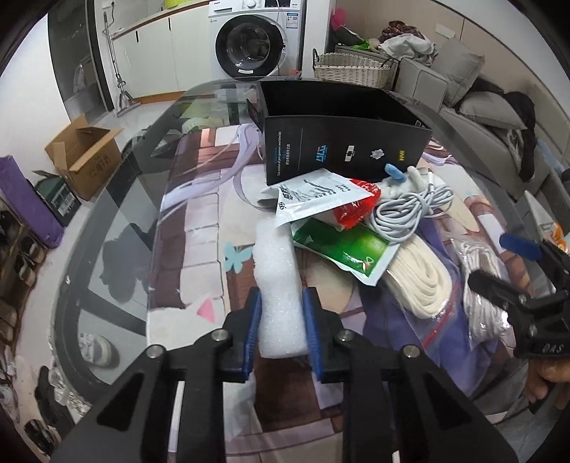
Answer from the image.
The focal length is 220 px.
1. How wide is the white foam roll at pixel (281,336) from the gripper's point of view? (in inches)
0.9
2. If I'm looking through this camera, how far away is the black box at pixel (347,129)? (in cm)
16.8
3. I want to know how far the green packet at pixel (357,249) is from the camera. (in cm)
14.7
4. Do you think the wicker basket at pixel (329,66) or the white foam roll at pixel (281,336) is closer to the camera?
white foam roll
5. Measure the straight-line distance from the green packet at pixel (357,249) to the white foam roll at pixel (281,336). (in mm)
81
